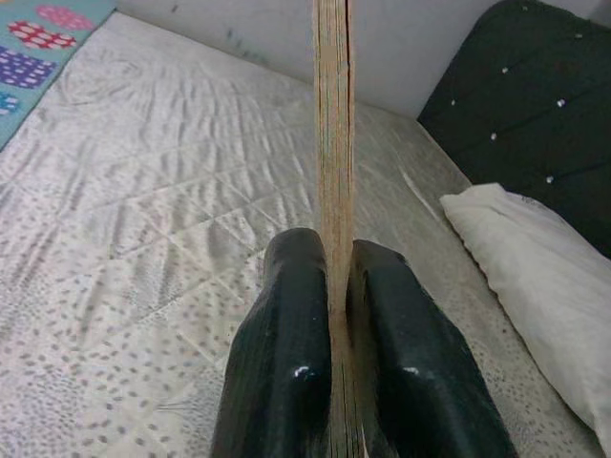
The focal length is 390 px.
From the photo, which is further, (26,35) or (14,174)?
(26,35)

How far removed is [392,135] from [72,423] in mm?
1243

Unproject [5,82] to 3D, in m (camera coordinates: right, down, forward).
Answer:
(-0.555, -0.265, 0.702)

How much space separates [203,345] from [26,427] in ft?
0.59

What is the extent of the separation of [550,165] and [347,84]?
1236 millimetres

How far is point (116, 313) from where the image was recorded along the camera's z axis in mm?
457

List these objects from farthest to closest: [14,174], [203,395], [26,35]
[26,35]
[14,174]
[203,395]

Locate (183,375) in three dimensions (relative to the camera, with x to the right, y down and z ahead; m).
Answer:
(-0.142, 0.166, 0.434)

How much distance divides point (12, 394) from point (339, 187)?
0.42 m

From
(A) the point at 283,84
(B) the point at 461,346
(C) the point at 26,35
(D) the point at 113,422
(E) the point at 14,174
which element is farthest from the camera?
(A) the point at 283,84

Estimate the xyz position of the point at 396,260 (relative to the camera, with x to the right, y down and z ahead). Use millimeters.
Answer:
(17, 7, 78)

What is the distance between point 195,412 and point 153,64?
905 mm

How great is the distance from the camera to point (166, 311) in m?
0.49

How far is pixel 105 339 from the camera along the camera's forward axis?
16.88 inches

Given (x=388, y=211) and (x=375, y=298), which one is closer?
(x=375, y=298)

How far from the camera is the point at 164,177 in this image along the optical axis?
68.0cm

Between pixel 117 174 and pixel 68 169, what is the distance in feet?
0.23

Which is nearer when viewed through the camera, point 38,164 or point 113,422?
point 113,422

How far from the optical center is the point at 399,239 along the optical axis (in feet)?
2.83

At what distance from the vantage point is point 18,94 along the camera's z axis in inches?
27.20

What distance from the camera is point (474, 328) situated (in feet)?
2.40

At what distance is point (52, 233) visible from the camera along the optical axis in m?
0.50

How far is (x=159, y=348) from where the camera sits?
1.464ft
